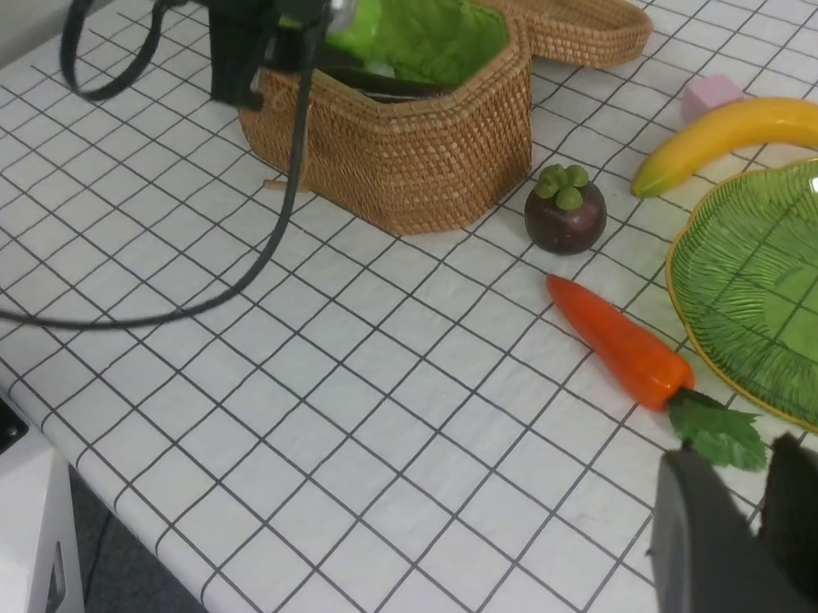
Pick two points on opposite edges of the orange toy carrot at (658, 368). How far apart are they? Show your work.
Actual size ≈ 4.1 cm
Endpoints: (634, 398), (673, 350)
Apparent size = √((673 - 634)² + (398 - 350)²) = 62 px
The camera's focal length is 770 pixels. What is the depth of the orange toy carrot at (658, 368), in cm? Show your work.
Depth = focal length × actual size / apparent size = 770 × 4.1 / 62 = 50.9 cm
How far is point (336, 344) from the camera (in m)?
0.590
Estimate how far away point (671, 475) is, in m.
0.101
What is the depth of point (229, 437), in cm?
55.0
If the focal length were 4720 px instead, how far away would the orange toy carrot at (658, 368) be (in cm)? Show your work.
Depth = focal length × actual size / apparent size = 4720 × 4.1 / 62 = 312.1 cm
